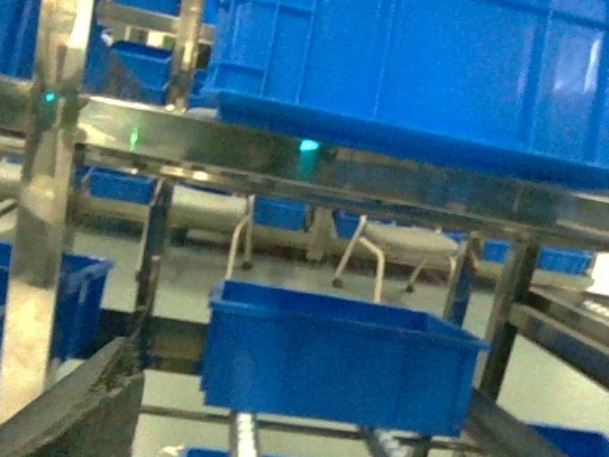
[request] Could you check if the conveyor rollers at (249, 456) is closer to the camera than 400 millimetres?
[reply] no
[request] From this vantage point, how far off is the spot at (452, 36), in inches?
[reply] About 20.3 inches.
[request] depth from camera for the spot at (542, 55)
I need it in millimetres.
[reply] Looks like 526 millimetres.
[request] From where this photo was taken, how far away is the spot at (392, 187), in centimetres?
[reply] Estimated at 51.9 centimetres.
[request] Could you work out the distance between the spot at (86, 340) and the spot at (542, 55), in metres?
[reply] I'd say 0.970 metres.
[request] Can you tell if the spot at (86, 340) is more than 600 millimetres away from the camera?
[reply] yes
